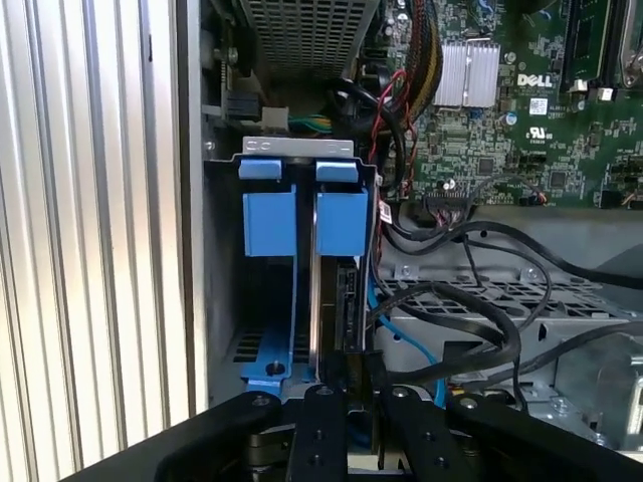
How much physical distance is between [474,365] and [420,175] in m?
0.161

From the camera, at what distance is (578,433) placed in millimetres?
205

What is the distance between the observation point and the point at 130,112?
0.972 ft

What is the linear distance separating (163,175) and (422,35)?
0.208 m

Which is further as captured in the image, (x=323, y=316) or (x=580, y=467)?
(x=323, y=316)

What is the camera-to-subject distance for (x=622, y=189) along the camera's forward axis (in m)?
0.307

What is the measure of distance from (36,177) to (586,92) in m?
0.407

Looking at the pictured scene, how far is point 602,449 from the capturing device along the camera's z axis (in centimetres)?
8.0

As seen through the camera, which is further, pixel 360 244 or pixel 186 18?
pixel 360 244

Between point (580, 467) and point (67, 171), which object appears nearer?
point (580, 467)

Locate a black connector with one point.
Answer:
(362, 367)

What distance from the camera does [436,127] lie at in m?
0.291

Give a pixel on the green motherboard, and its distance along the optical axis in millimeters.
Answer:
(502, 151), 297 millimeters

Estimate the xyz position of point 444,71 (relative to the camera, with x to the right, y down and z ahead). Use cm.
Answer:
(8.7, -12.4, 28.0)

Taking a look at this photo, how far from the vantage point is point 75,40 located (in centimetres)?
28.5

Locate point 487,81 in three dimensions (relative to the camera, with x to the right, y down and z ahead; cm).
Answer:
(11.9, -11.7, 28.1)

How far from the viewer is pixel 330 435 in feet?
0.275

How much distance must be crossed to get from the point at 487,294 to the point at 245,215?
0.198 metres

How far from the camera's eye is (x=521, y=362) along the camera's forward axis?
0.785 ft
